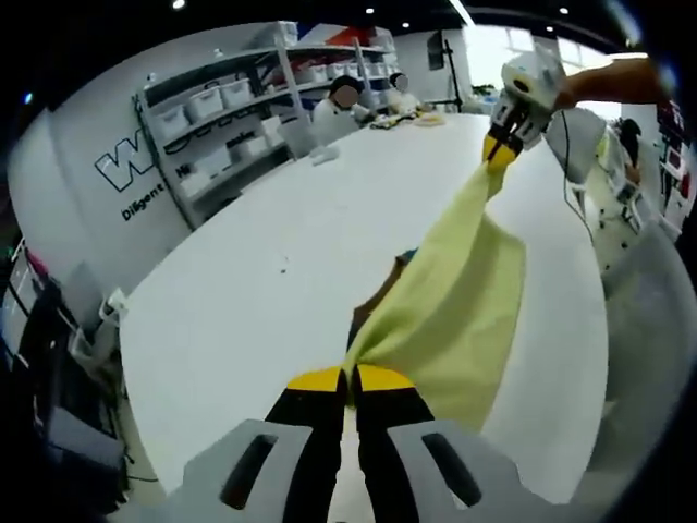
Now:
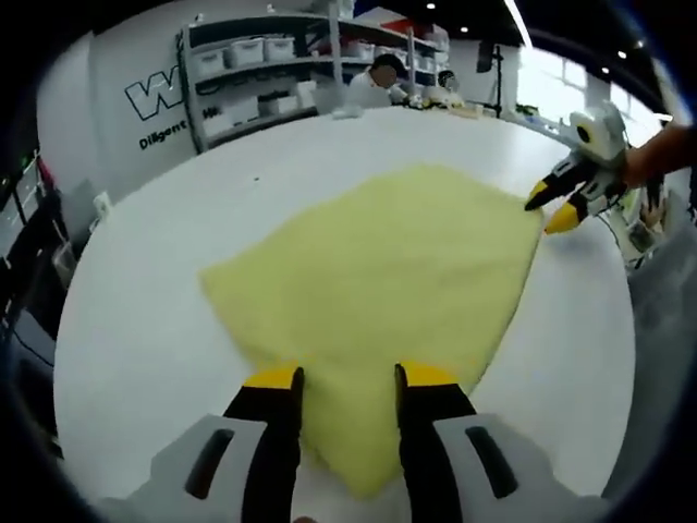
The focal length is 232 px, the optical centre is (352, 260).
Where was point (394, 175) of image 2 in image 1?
[400, 248]
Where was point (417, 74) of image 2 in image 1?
[371, 83]
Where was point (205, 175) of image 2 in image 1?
[221, 264]
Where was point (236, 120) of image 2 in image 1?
[212, 173]
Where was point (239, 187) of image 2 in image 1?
[268, 282]
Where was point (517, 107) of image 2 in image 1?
[474, 89]
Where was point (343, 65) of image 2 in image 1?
[300, 93]
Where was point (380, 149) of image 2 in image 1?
[375, 210]
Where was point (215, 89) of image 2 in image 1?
[182, 146]
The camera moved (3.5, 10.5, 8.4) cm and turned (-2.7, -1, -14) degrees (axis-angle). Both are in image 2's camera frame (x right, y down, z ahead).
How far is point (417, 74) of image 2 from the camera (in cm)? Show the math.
Same point in image 1: (371, 83)
Lens distortion: too large to triangulate
Estimated depth ≈ 276.7 cm
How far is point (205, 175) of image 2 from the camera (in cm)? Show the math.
Same point in image 1: (221, 264)
Lens distortion: too large to triangulate
Estimated depth ≈ 44.1 cm
